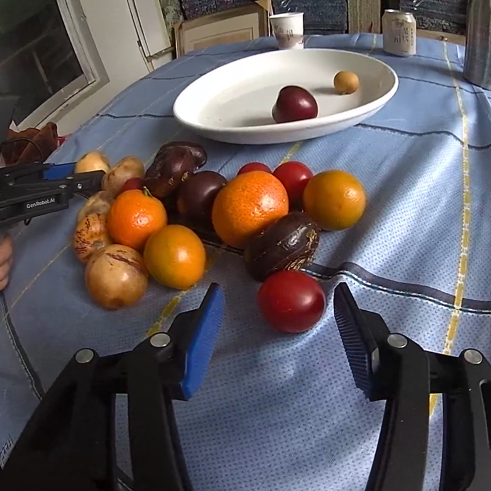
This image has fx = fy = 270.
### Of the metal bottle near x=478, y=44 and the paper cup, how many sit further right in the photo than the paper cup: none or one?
One.

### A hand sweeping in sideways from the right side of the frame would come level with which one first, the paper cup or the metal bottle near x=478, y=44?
The metal bottle.

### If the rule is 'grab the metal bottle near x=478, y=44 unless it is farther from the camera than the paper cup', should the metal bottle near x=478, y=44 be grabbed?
Yes.

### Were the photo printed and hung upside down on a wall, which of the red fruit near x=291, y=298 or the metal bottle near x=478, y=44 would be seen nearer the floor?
The metal bottle.

